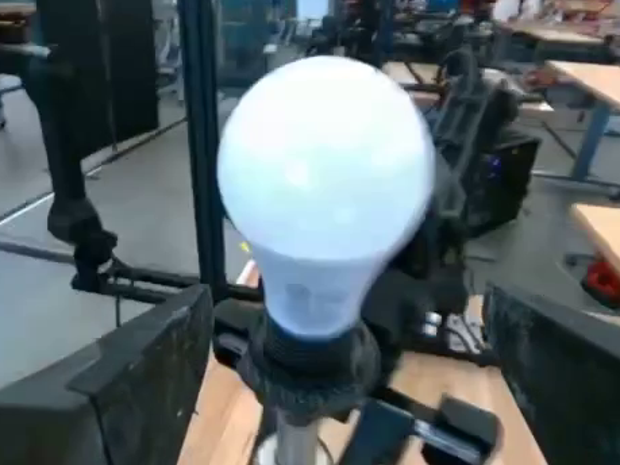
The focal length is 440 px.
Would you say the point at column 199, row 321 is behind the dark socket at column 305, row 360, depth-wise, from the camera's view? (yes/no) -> No
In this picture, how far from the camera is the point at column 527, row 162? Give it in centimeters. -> 261.0 cm.
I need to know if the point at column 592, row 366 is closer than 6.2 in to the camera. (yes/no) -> Yes
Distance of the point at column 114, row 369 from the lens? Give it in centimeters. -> It's about 6.5 cm away.
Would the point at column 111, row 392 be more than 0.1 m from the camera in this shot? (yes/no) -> No
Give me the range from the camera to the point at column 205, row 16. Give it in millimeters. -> It's 531 mm away.
